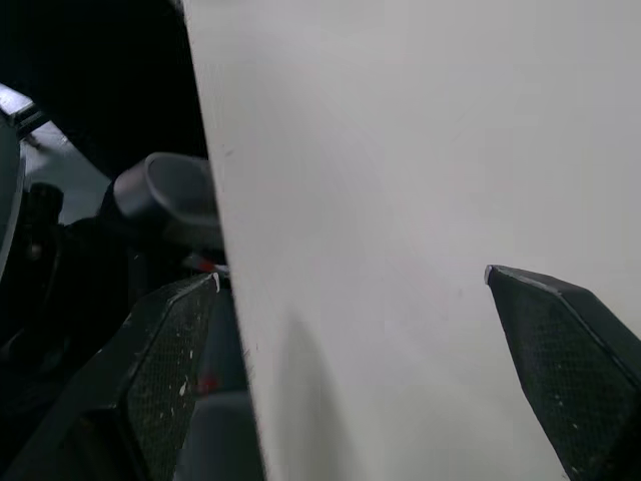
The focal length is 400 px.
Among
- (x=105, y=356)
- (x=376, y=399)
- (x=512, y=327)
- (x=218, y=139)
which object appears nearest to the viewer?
(x=105, y=356)

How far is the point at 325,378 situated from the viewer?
13.1 centimetres

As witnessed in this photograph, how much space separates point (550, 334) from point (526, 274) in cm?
1.7

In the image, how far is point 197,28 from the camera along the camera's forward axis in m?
0.277

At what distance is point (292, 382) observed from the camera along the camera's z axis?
0.133 m

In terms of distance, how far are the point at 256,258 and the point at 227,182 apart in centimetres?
5.0

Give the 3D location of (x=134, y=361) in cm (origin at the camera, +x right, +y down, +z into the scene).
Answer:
(-2.9, 1.9, 6.2)

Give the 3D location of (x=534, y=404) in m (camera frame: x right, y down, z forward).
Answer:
(0.045, 0.034, 0.080)

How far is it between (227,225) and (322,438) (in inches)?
3.85

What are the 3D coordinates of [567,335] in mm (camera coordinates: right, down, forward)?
(45, 17, 70)

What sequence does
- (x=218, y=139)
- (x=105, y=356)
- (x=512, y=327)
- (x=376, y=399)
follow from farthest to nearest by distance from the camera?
(x=218, y=139), (x=376, y=399), (x=512, y=327), (x=105, y=356)

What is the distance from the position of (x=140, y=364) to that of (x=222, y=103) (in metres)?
0.194

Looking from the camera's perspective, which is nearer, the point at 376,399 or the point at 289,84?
the point at 376,399

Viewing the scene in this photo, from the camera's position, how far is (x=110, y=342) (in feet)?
0.214

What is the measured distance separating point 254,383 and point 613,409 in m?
0.103

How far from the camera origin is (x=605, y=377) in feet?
0.201

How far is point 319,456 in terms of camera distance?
4.71 inches

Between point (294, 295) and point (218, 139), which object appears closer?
point (294, 295)

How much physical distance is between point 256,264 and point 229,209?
3.6cm

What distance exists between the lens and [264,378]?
0.135 meters

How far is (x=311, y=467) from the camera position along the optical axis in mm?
118

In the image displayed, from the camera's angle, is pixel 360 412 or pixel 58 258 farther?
pixel 58 258

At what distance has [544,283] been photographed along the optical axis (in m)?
0.078
